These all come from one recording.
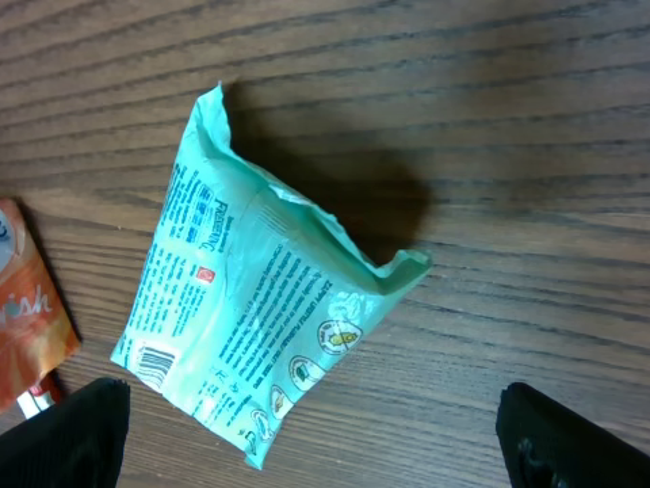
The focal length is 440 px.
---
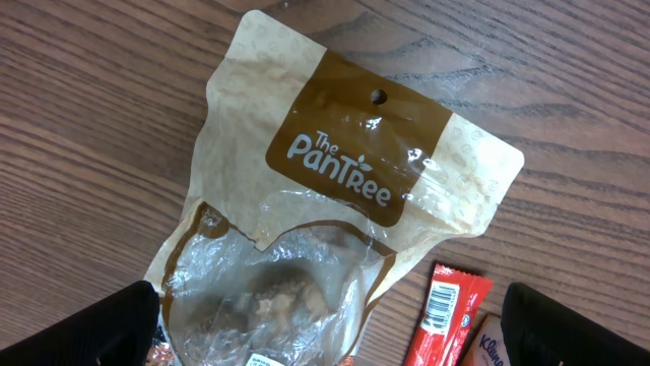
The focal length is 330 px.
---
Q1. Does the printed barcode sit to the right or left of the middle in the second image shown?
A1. right

